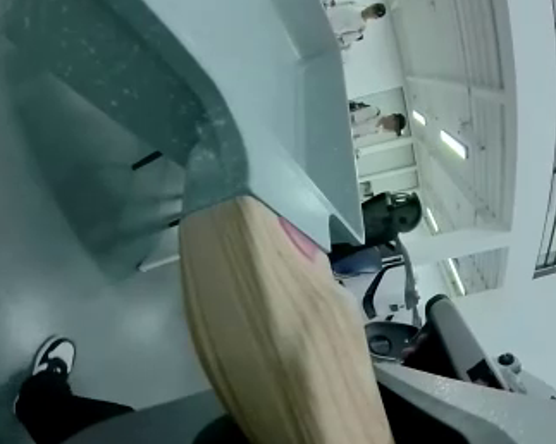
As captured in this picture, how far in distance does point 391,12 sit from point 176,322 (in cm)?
761.9

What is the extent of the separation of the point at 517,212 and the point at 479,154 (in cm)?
155.6

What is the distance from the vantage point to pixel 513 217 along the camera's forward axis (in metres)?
2.084

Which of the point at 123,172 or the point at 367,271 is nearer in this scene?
the point at 123,172

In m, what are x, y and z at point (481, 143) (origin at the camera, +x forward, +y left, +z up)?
(3.010, -2.913, 1.254)

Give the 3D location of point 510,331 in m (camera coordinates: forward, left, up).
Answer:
(2.138, -2.726, -1.333)

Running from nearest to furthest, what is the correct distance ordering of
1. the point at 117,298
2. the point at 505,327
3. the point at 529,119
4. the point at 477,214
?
the point at 117,298 → the point at 529,119 → the point at 505,327 → the point at 477,214

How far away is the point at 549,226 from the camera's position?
7.005 feet

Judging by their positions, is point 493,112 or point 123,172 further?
point 493,112

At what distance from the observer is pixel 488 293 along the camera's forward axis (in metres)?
2.656

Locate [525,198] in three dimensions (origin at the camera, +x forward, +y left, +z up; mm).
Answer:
(1938, -2561, 307)

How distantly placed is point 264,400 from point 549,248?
13.941 ft

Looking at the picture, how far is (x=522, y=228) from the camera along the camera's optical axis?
2.093m

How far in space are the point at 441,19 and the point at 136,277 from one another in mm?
5069

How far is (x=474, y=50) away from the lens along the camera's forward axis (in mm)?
2422

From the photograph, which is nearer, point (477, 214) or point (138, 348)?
point (138, 348)

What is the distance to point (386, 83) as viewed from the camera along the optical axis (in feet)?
20.090

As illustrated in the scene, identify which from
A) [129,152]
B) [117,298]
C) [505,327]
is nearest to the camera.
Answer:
[117,298]

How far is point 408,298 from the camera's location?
2.005m

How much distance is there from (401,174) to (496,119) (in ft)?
15.769

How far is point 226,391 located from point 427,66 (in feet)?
20.446

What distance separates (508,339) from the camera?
207.7 cm

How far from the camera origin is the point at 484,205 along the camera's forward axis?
3.350 metres
